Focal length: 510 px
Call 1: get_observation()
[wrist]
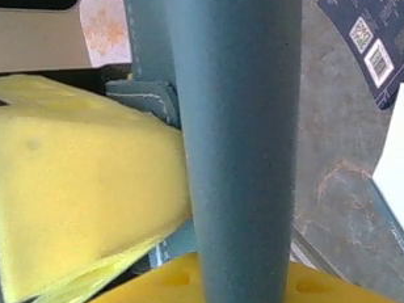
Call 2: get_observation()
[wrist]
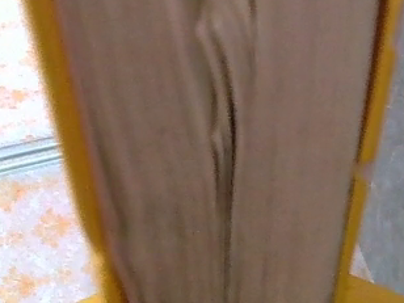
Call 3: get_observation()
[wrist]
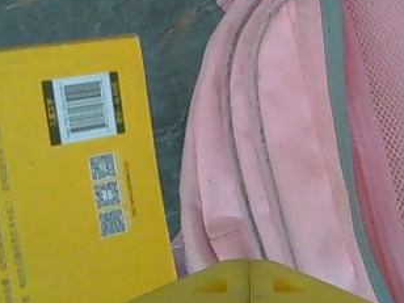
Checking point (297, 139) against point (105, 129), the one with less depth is point (297, 139).
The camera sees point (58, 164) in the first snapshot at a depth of 8.9 cm.
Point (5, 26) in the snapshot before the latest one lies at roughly 57.9 cm from the camera.
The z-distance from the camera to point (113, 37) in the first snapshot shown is 65.9 cm.
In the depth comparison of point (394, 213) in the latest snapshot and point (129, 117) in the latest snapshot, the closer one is point (394, 213) in the latest snapshot.
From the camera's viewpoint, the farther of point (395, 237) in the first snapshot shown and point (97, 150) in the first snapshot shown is point (395, 237) in the first snapshot shown.
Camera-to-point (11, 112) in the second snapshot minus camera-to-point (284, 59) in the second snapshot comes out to 68.6 cm.
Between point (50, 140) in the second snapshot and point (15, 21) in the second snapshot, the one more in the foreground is point (15, 21) in the second snapshot.
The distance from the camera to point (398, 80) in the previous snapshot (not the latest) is 48.3 cm.
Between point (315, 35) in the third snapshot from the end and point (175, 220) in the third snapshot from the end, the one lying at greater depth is point (315, 35) in the third snapshot from the end.
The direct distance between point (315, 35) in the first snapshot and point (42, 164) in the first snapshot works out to 50.4 cm.
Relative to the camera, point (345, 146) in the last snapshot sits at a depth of 22.3 cm.
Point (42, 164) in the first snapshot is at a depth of 8.9 cm.
